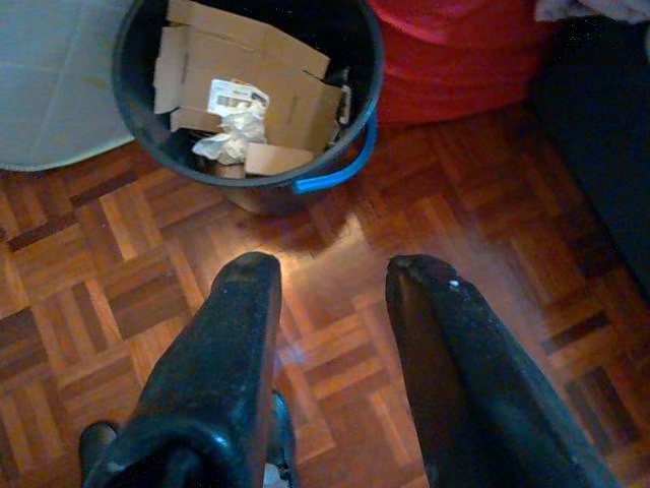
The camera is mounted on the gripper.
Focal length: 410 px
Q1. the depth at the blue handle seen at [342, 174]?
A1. roughly 0.465 metres

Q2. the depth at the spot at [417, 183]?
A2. roughly 0.708 metres

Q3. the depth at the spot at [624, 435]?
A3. roughly 0.641 metres

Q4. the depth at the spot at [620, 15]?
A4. roughly 0.473 metres

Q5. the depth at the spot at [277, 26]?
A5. roughly 0.563 metres

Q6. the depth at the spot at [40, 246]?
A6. roughly 0.700 metres

